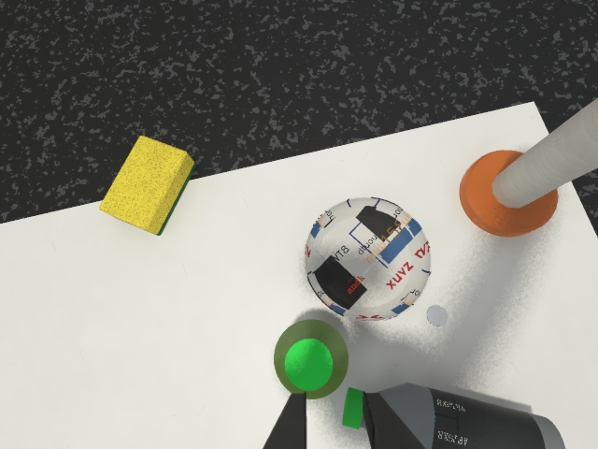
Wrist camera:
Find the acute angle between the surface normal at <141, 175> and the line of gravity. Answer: 0°
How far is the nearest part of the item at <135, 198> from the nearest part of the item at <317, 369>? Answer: 7.0 inches
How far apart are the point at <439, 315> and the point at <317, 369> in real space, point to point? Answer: 7.0 inches
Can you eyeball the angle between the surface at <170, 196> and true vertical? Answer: 0°
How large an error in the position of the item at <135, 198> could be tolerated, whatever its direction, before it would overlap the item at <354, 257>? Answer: 6.0 inches
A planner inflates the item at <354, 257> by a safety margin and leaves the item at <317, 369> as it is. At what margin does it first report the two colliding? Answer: 0.5 inches
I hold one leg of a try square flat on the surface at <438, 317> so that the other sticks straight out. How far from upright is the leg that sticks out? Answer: 0°
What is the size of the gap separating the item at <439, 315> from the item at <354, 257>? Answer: 1.0 inches
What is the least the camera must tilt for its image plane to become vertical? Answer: 74°
